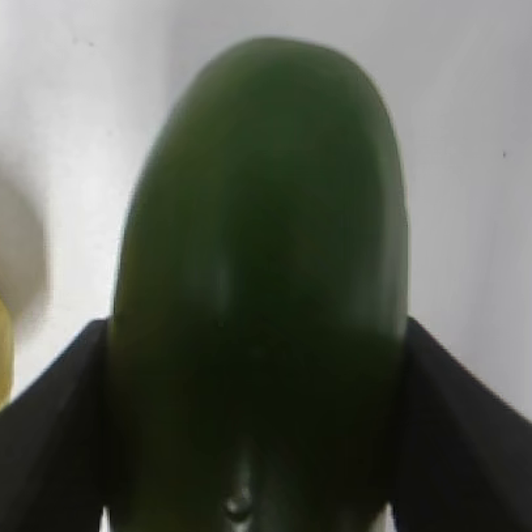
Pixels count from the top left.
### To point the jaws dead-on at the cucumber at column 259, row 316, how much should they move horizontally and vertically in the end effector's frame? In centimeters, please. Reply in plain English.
The offset is 0.1 cm right and 2.6 cm up.

